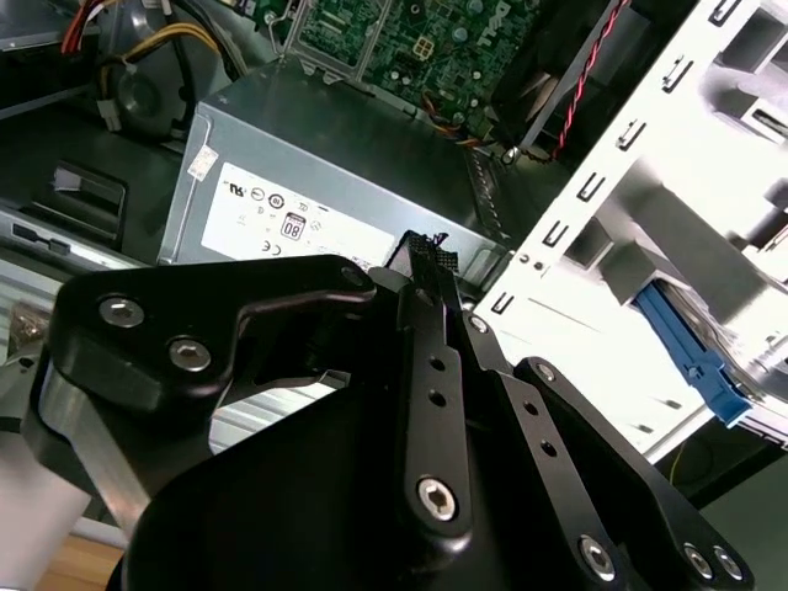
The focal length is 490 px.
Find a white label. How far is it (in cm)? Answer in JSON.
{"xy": [206, 156], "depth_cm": 19.7}
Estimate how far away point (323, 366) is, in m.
0.11
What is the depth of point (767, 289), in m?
0.23
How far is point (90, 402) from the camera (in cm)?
6.9
